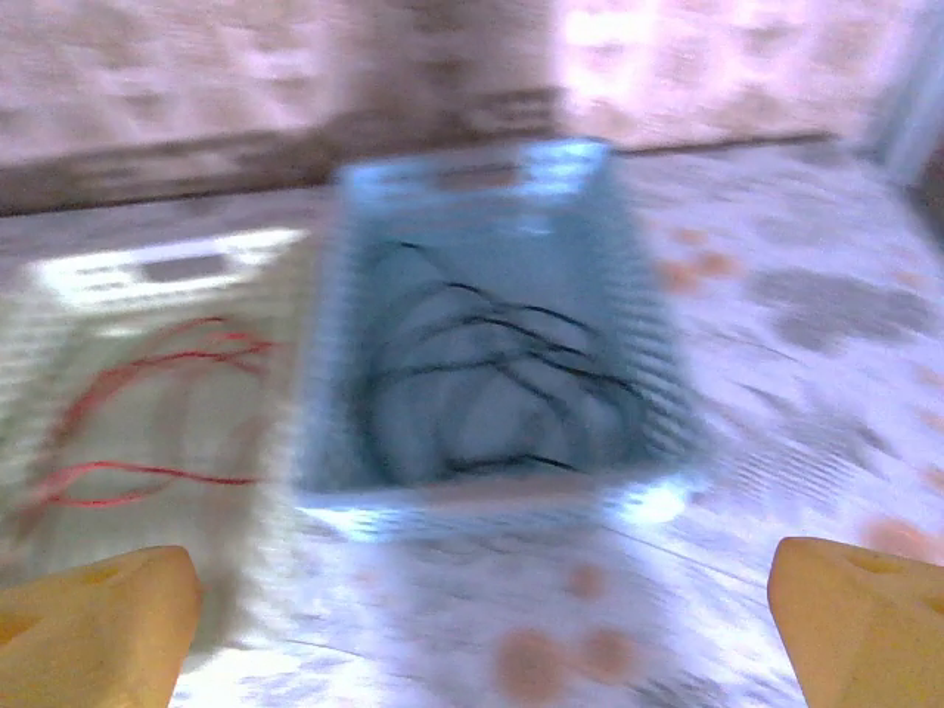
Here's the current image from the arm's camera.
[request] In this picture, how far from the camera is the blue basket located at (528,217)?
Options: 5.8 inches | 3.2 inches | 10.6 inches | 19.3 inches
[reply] 19.3 inches
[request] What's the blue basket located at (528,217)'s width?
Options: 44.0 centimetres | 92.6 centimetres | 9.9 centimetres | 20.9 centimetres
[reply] 20.9 centimetres
